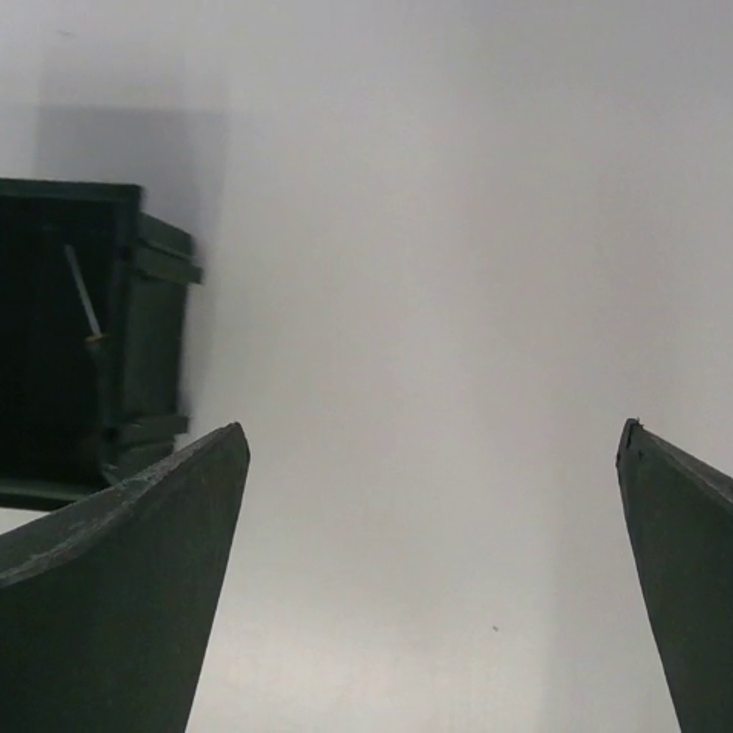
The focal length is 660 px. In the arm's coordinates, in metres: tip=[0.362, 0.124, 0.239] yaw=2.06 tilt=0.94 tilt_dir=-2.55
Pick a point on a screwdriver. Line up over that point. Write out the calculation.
Screwdriver: at (83, 290)
Where the gripper would land: (486, 414)
Error right in the image ~ -0.246 m
Error up in the image ~ 0.073 m
Image right, in the arm's axes = (cos(yaw), sin(yaw)) = (cos(2.06), sin(2.06)) = (-0.470, 0.883)
Image up, in the arm's axes = (-sin(yaw), cos(yaw)) = (-0.883, -0.470)
Move = error right * image right + error up * image up = -0.246 * (-0.470, 0.883) + 0.073 * (-0.883, -0.470) = (0.051, -0.252) m
Target = tip + move = (0.362, 0.124) + (0.051, -0.252) = (0.413, -0.128) m
Distance to move = sqrt(0.051**2 + (-0.252)**2) = 0.257 m
Lined up before moving (within 0.02 m)? 0.257 >= 0.02, so no
